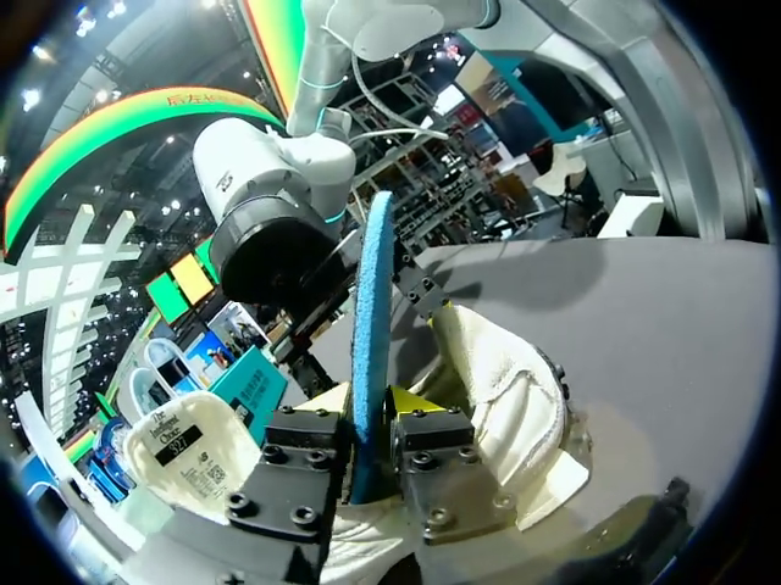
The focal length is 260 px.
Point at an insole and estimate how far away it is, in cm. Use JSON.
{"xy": [370, 316], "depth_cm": 9.1}
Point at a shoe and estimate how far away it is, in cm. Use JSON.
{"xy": [513, 390], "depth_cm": 9.1}
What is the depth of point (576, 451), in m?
0.097
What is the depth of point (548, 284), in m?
0.257
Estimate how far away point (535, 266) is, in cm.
31.0
